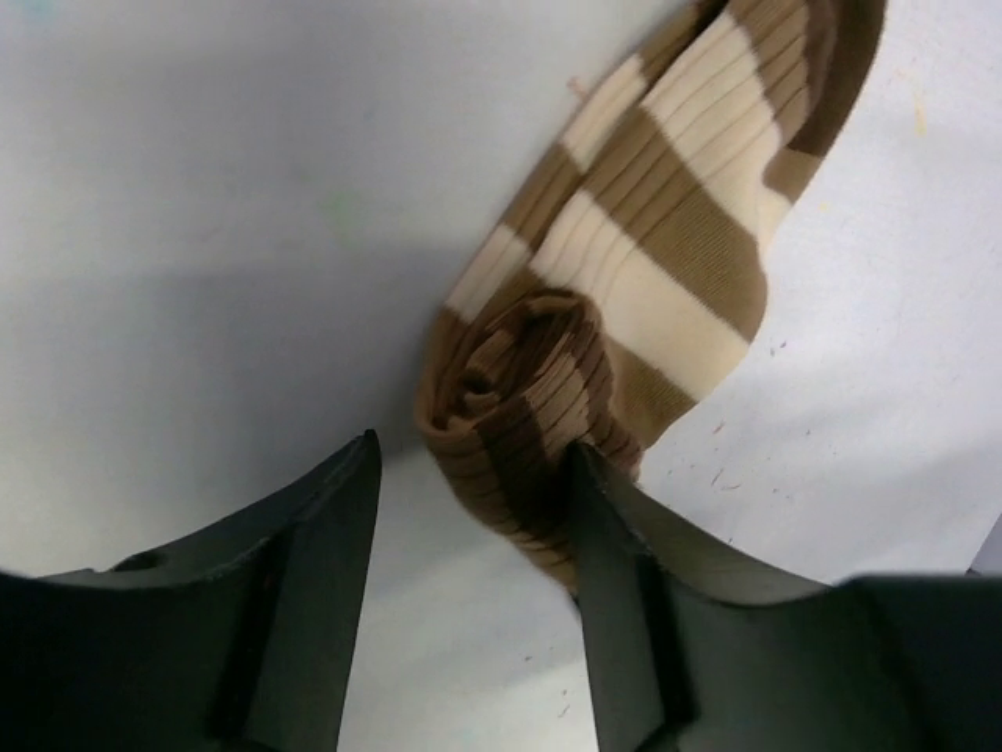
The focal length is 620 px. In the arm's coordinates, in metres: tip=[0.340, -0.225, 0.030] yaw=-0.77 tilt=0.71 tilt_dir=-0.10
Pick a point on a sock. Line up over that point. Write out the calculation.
Sock: pixel (611, 301)
Spot straight below the gripper: (474, 452)
Offset right in the picture ~ 0.047 m
Offset up in the picture ~ 0.028 m
Picture right, in the arm's axes = (cos(yaw), sin(yaw)) = (cos(-0.77), sin(-0.77)) = (0.718, -0.696)
Picture up, in the arm's axes = (-sin(yaw), cos(yaw)) = (0.696, 0.718)
Move = offset right * picture right + offset up * picture up = 0.047 * (0.718, -0.696) + 0.028 * (0.696, 0.718) = (0.053, -0.013) m
Goal = tip + move = (0.340, -0.225) + (0.053, -0.013) = (0.393, -0.238) m
Length of the move = sqrt(0.053**2 + (-0.013)**2) = 0.055 m
Lined up before moving (within 0.02 m)? 0.055 >= 0.02, so no
